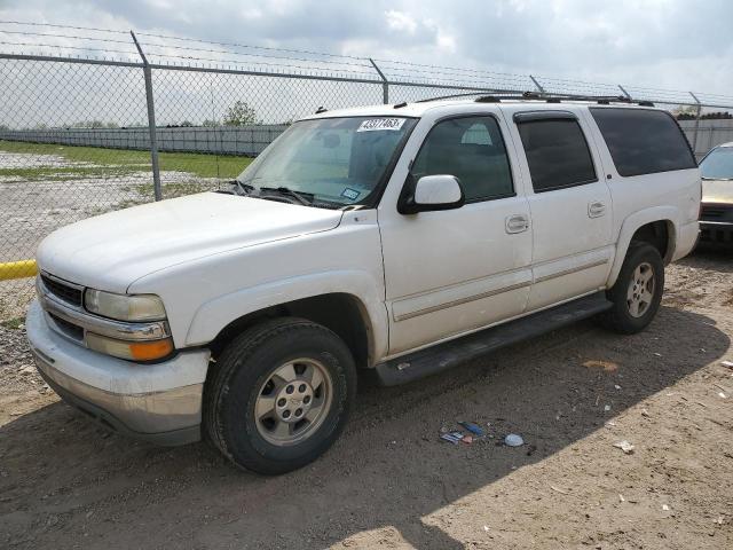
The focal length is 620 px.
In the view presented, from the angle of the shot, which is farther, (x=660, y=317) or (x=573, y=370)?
(x=660, y=317)

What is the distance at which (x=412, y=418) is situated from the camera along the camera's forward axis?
13.1ft

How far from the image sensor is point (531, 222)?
13.7 ft

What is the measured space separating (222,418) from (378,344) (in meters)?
0.98

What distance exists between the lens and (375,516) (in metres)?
3.01

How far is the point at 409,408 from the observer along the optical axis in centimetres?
412

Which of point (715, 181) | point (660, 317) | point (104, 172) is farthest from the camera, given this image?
point (104, 172)

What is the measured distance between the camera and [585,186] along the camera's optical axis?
183 inches

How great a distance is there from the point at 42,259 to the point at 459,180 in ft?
8.07

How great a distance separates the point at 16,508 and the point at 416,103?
10.9ft

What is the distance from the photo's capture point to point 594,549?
277 centimetres

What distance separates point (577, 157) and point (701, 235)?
187 inches

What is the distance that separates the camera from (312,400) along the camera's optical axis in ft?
11.1

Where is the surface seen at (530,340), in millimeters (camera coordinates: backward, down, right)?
(-5359, 571, 1425)

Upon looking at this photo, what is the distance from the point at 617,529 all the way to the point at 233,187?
10.1 feet

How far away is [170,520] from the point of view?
9.78ft

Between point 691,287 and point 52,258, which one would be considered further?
point 691,287

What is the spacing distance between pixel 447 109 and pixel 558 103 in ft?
4.28

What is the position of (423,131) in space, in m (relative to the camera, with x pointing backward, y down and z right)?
(-3.74, -0.87, 0.34)

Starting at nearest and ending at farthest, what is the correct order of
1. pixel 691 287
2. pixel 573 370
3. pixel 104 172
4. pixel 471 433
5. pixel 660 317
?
pixel 471 433 < pixel 573 370 < pixel 660 317 < pixel 691 287 < pixel 104 172

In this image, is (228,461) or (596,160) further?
(596,160)

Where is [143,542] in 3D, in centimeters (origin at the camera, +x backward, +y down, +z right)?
(-283, 123, -102)

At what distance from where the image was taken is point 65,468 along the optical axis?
344cm
